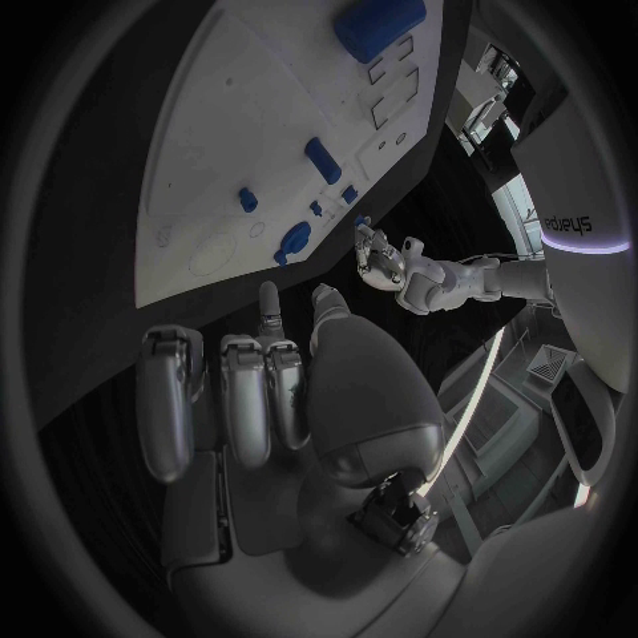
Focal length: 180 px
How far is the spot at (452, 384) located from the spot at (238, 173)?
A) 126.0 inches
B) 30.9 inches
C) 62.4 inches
A) 126.0 inches
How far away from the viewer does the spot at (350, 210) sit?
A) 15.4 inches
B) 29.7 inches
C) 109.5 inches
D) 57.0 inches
A) 15.4 inches
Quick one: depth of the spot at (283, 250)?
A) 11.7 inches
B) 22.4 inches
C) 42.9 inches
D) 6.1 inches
A) 11.7 inches
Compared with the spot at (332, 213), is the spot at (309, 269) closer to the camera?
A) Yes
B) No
B) No
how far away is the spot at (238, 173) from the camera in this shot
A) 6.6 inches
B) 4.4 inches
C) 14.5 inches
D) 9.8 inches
B) 4.4 inches
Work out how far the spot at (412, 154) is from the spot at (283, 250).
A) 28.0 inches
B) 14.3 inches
B) 14.3 inches
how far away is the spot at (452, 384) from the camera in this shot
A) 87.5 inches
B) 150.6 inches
A) 87.5 inches
